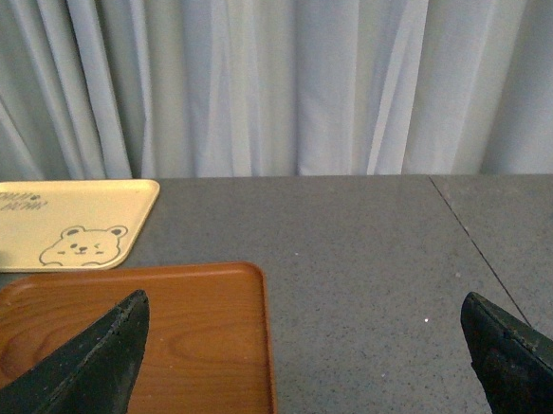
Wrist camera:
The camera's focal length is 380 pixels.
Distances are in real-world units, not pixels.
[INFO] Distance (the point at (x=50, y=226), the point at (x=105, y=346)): 56.8 cm.
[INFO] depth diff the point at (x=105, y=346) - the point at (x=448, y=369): -27.7 cm.
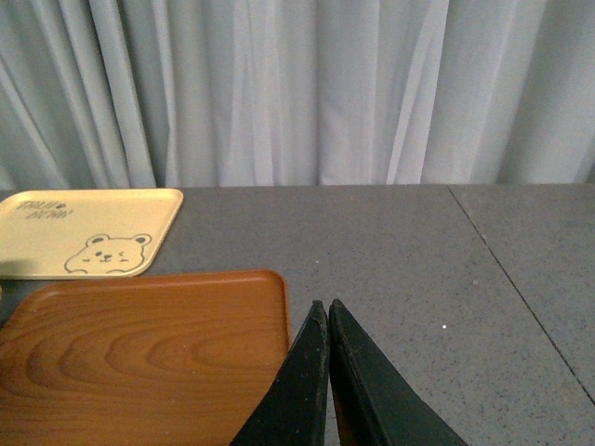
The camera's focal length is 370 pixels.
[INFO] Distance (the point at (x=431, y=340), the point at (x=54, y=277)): 46.7 cm.
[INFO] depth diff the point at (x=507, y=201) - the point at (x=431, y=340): 24.5 cm.
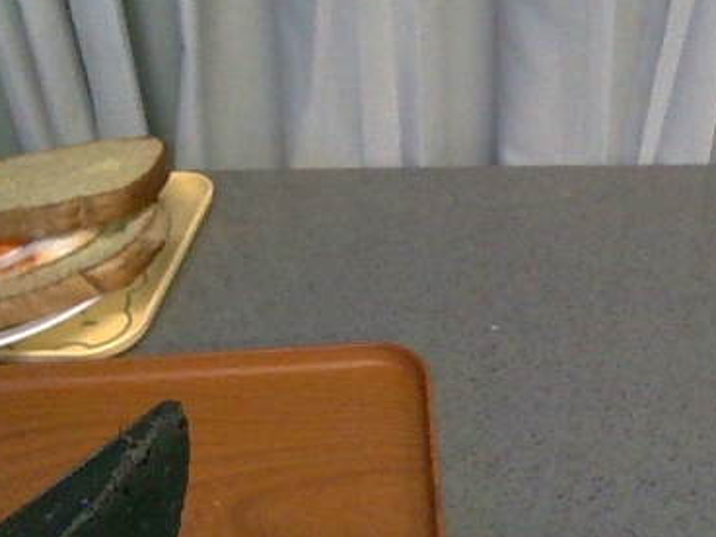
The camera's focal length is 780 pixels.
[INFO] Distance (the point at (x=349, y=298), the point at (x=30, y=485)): 21.6 cm.
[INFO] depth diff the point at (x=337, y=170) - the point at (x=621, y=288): 17.3 cm.
